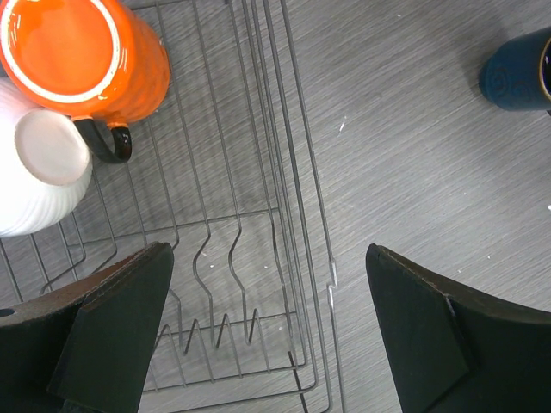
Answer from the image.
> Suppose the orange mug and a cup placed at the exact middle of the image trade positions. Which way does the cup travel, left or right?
left
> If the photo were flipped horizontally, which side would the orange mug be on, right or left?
right
